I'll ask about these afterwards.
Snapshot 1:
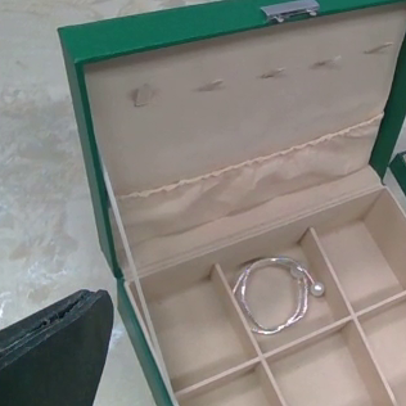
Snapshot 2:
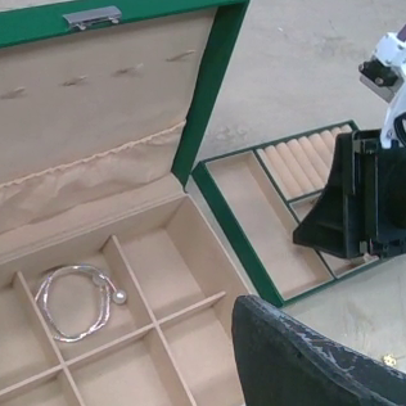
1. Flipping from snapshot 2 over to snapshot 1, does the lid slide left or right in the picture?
Right.
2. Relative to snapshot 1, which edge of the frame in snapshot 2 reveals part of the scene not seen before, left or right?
Right.
